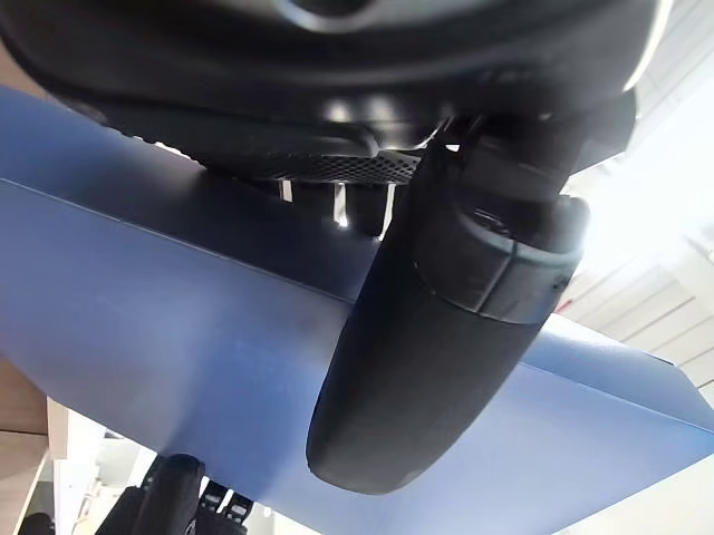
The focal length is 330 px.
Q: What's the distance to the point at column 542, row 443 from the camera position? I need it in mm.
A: About 122mm from the camera.
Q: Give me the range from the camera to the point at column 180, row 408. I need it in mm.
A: I'd estimate 160mm.
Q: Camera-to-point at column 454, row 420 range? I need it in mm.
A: 62mm, roughly.
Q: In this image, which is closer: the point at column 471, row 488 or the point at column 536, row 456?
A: The point at column 536, row 456, I think.
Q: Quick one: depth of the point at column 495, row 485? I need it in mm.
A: Somewhere near 149mm.
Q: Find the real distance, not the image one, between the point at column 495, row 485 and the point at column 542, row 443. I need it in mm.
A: ~42mm
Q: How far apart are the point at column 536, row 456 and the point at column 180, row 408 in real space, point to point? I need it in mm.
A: Approximately 157mm.
